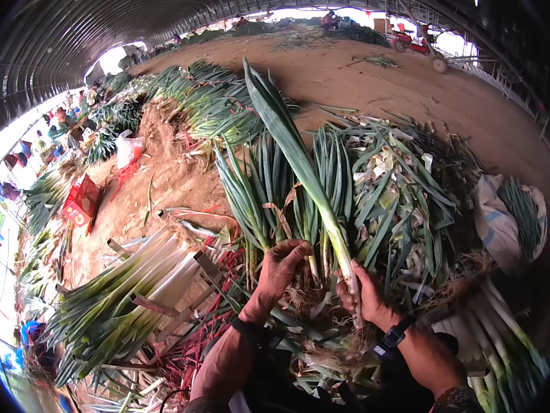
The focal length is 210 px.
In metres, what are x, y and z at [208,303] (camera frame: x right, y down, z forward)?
(-0.301, 0.439, 0.845)

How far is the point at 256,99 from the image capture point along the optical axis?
0.487m

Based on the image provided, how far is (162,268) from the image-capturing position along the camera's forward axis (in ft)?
2.111

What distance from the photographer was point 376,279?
75.6cm

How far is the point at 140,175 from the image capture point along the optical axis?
152.5 cm

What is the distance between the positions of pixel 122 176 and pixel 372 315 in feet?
6.662

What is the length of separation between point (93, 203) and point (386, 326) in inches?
84.02

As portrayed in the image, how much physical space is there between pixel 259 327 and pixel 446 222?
852 millimetres

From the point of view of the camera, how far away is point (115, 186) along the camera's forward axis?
1.519 metres

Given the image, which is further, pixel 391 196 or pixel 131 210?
pixel 131 210

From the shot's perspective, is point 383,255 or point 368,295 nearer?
point 368,295

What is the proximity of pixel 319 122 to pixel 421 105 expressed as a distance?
1.393 metres

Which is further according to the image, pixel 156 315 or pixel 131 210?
pixel 131 210

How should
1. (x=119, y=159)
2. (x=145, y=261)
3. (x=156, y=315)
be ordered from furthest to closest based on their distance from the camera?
(x=119, y=159)
(x=145, y=261)
(x=156, y=315)

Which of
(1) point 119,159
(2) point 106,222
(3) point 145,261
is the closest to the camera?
(3) point 145,261

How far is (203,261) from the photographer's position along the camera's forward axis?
2.160 ft

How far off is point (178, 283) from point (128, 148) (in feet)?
5.393

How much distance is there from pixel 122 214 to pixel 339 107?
2032mm

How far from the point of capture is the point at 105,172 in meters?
1.704

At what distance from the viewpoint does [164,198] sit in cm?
131.3

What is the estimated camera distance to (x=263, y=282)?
36.2 centimetres

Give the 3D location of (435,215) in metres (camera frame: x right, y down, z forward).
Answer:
(0.708, 0.041, 0.734)

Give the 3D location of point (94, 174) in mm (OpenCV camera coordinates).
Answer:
(-2018, -357, 1690)
